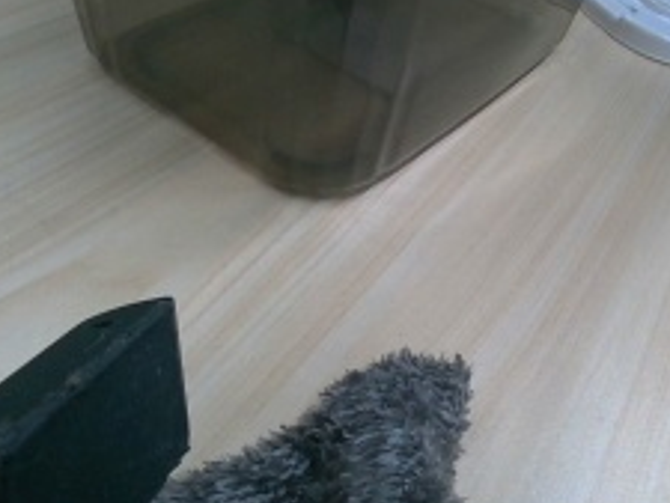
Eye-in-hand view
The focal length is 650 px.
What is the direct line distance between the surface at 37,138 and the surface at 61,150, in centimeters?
It's about 1.0cm.
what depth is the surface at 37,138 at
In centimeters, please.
Maybe 22.6cm.
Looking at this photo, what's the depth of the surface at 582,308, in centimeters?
Looks like 20.0cm.
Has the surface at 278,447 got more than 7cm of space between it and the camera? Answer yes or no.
yes
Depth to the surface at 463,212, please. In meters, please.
Close to 0.225m.
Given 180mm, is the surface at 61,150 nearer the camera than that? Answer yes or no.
no
